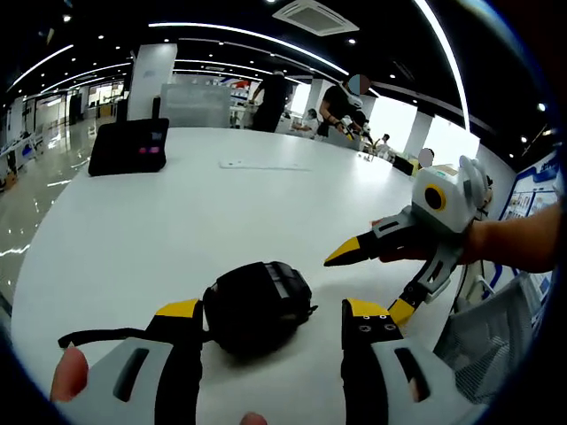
What's the z-distance of the surface at [147, 92] from the camera? Round it.
2.5 metres
How far into the scene is the surface at [189, 158], counting from the camera? Round it.
0.5 metres
Now determine: the surface at [317, 175] or the surface at [411, 155], which is farther from the camera?
The surface at [411, 155]
Please verify whether the lens is less than 0.8 metres from the surface at [353, 205]. Return a boolean.
True
What is the distance between the camera and the surface at [332, 73]? Round it.
4.2 metres
How far away from the viewer does the surface at [301, 112] sit? Round it.
5.8 metres
